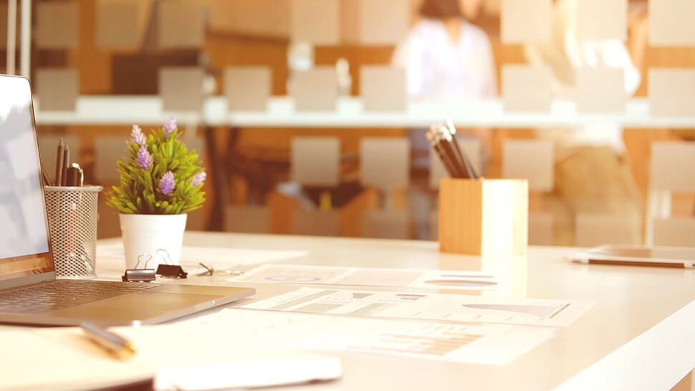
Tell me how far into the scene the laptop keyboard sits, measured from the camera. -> 1.25 meters.
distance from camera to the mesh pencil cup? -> 1.47 meters.
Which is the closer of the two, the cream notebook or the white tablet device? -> The cream notebook.
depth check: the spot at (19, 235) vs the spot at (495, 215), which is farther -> The spot at (495, 215).
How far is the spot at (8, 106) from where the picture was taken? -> 1.37 meters.
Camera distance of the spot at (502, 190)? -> 1.89 meters.
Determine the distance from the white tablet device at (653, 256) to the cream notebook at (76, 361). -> 1.04 meters.
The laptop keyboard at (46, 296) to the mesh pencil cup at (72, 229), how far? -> 0.23 meters.
